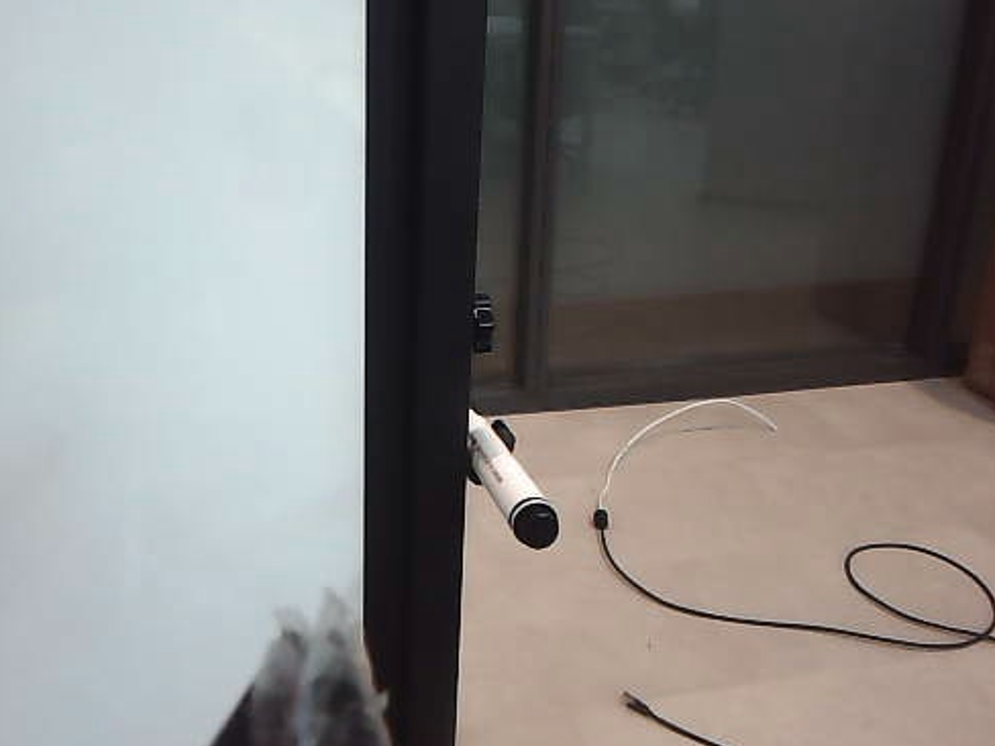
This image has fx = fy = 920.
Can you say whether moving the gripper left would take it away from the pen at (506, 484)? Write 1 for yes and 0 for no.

1

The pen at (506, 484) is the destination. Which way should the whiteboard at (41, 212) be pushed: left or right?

Right

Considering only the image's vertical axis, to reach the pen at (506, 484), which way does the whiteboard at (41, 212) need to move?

Down

